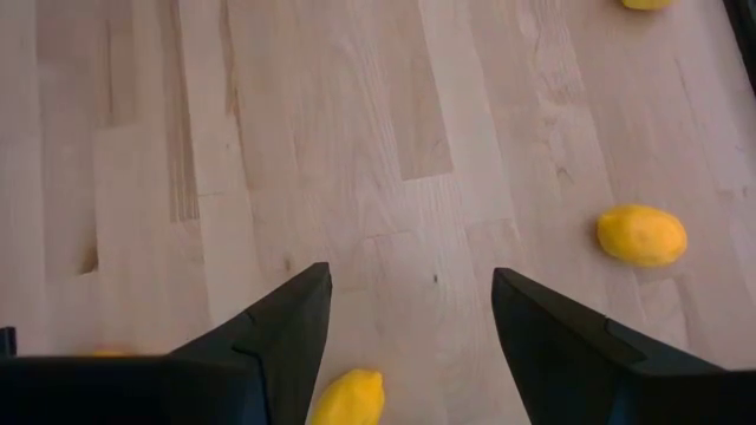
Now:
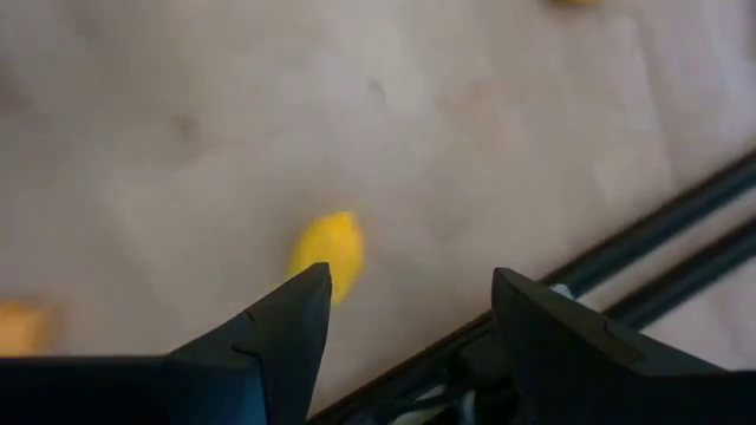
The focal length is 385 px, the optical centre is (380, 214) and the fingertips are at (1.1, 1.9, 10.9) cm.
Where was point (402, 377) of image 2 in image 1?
out of view
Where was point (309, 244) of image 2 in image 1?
[334, 404]
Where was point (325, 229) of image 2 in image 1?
[352, 389]
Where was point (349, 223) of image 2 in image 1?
[374, 390]
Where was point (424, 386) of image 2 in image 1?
out of view
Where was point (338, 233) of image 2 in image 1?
[363, 395]
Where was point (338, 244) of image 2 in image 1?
[359, 407]
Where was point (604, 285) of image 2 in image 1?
out of view
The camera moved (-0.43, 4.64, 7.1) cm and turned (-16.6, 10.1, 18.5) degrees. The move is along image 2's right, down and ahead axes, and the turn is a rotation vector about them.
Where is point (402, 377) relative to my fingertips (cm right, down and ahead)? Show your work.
Same point in image 1: out of view, so can't triangulate
Depth ≈ 28.1 cm
Right of the camera = (x - centre x) × depth / focal length = (402 - 380) × 28.1 / 385 = 1.6 cm
Down from the camera = (y - centre y) × depth / focal length = (377 - 214) × 28.1 / 385 = 11.9 cm
Offset = (right, down, depth) - fingertips = (1.6, 11.9, 28.1) - (1.1, 1.9, 10.9) = (0.5, 10.0, 17.2) cm
Would closing now pinch that exact spot? no
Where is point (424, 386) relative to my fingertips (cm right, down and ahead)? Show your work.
Same point in image 1: out of view, so can't triangulate
Depth ≈ 27.9 cm
Right of the camera = (x - centre x) × depth / focal length = (424 - 380) × 27.9 / 385 = 3.2 cm
Down from the camera = (y - centre y) × depth / focal length = (386 - 214) × 27.9 / 385 = 12.5 cm
Offset = (right, down, depth) - fingertips = (3.2, 12.5, 27.9) - (1.1, 1.9, 10.9) = (2.1, 10.6, 17.0) cm
Would closing now pinch that exact spot? no
